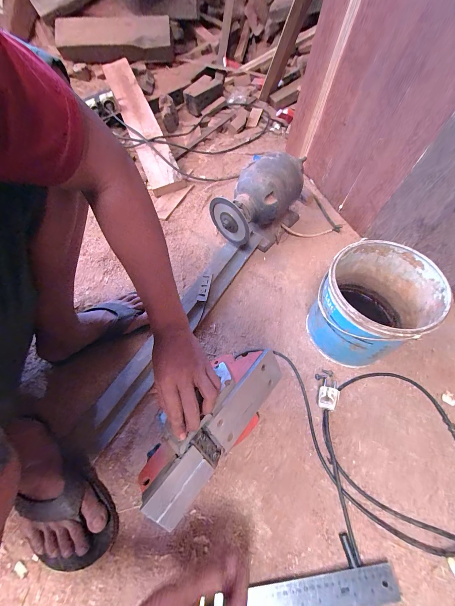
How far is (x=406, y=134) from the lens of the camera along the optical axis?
1.852ft

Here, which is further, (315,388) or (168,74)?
(168,74)

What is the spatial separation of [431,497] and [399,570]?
121 millimetres

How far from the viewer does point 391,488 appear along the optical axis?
1.404 ft

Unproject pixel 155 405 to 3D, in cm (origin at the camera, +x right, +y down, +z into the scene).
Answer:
(-14.4, 20.4, 50.1)

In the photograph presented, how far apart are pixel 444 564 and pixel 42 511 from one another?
61.3 centimetres

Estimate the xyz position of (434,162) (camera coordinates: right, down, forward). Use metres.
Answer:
(0.414, -0.282, 0.503)

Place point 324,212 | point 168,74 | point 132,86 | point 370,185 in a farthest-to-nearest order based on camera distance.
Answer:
point 168,74, point 132,86, point 324,212, point 370,185

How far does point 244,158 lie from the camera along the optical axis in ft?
3.108

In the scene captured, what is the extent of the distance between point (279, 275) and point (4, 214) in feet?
1.766

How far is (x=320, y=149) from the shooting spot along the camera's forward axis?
2.658 feet

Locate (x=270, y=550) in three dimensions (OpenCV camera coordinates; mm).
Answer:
(67, 386, 391)

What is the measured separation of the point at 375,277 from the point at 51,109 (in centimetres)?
56.9

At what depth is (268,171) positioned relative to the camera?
0.581 meters

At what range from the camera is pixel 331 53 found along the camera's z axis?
26.35 inches

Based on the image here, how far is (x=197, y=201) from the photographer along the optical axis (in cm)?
81.5

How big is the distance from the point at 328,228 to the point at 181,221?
1.434ft

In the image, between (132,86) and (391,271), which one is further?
(132,86)

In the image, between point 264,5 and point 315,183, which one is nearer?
point 315,183

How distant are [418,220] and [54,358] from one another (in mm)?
843

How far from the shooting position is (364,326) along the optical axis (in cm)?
38.2

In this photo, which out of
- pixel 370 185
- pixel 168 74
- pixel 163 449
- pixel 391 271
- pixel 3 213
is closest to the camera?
pixel 3 213

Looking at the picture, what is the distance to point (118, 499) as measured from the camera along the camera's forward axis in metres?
0.427
